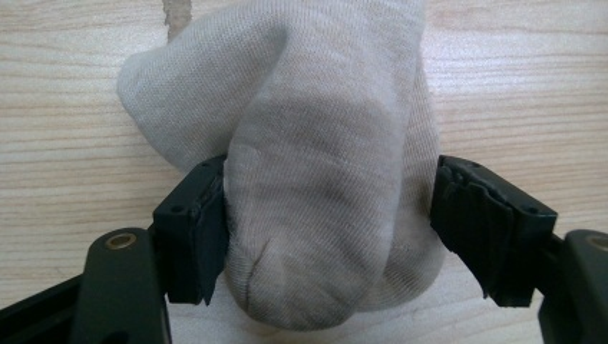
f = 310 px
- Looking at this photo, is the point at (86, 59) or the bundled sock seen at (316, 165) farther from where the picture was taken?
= point at (86, 59)
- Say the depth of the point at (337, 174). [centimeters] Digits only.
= 7.4
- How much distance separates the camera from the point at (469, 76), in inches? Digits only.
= 4.4
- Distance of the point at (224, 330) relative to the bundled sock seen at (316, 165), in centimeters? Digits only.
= 7.6
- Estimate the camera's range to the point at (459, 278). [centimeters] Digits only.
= 11.9
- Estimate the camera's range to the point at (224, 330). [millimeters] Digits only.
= 111
